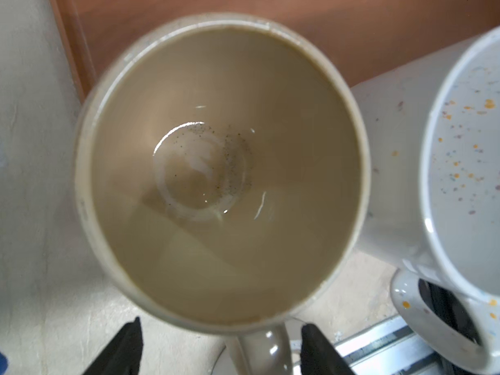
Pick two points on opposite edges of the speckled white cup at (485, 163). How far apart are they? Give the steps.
Real span ≈ 11.5 cm
Endpoints: (480, 36), (495, 373)
Span in pixels = √((495 − 480)² + (373 − 36)²) = 337 px
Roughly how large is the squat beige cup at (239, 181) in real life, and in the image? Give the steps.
Real span ≈ 8.3 cm
Endpoints: (137, 303), (334, 68)
Span in pixels = √((334 − 137)² + (303 − 68)²) = 307 px
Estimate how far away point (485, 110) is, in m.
0.128
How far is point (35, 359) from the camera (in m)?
0.153
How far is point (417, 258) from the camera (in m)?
0.095
